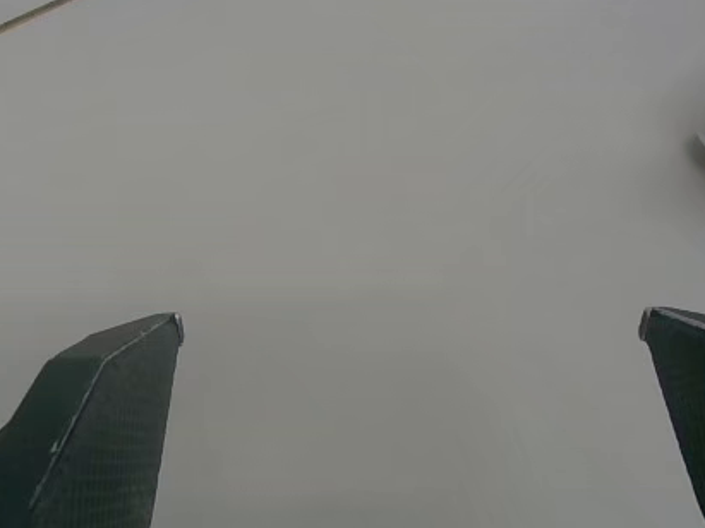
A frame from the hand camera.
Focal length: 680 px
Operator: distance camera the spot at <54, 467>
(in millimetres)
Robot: Roughly 60 mm
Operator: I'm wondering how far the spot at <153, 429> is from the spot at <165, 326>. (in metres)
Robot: Roughly 0.015 m
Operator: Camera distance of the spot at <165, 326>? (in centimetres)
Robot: Roughly 9.6 cm
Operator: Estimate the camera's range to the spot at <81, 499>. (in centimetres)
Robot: Roughly 6.4 cm
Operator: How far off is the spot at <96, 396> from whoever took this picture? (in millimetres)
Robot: Roughly 69 mm
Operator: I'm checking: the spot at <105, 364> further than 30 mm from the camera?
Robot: Yep
